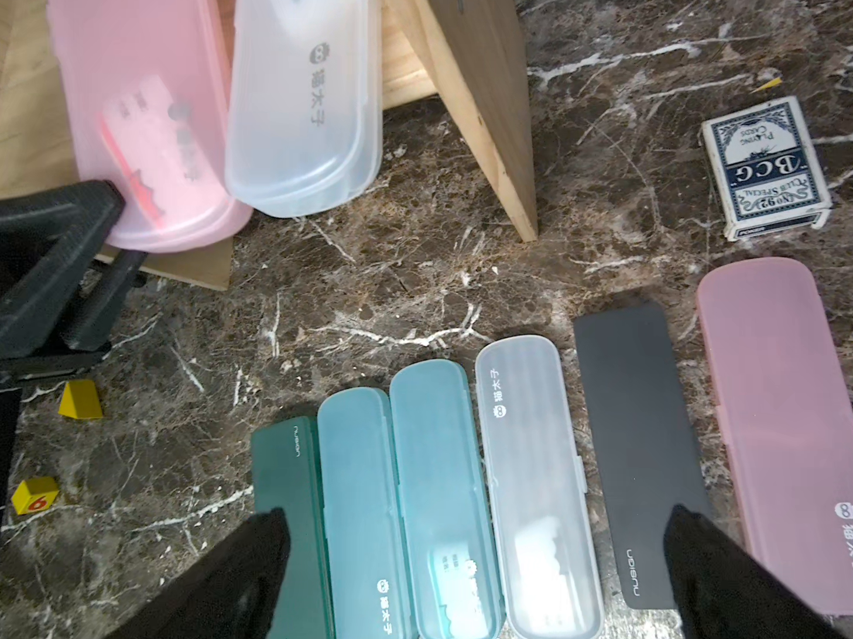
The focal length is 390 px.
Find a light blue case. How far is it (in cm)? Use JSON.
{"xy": [451, 551], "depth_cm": 33.3}
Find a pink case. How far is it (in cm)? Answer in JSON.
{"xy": [814, 524], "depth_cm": 25.8}
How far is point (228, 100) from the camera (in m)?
0.199
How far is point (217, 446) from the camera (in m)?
0.451
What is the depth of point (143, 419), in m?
0.496
